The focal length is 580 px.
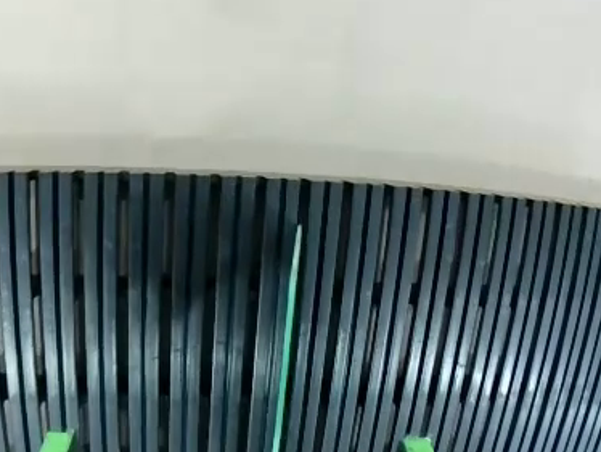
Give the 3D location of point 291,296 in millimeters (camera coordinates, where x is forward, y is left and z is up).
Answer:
(209, 3, -26)

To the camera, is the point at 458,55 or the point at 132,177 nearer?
the point at 132,177

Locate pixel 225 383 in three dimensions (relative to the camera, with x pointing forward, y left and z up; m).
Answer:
(0.213, 0.028, -0.060)

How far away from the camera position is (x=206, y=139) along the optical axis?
21.6 cm

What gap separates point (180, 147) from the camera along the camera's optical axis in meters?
0.21

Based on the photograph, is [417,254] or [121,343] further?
[417,254]

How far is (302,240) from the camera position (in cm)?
20.9

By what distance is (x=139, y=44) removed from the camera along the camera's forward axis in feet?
0.67

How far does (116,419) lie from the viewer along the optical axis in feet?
0.67

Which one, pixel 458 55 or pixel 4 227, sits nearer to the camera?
pixel 4 227

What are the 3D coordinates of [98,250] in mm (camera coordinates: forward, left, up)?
(194, 71, -8)

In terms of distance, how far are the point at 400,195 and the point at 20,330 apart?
15.1 cm

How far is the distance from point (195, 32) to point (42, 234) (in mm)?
94

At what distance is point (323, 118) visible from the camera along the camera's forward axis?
22.5 cm

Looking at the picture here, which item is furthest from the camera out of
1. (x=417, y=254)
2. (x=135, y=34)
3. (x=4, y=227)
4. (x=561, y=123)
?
(x=561, y=123)

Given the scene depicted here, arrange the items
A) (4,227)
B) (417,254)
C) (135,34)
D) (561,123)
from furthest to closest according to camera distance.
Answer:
(561,123) → (417,254) → (135,34) → (4,227)

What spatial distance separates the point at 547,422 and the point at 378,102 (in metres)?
0.17

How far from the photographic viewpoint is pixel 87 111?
204 millimetres

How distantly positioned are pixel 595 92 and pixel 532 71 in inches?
1.56

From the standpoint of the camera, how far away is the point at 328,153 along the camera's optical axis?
0.23 meters

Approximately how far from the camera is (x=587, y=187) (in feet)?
0.85

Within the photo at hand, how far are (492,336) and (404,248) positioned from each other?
2.37 inches

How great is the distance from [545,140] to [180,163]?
0.16 m
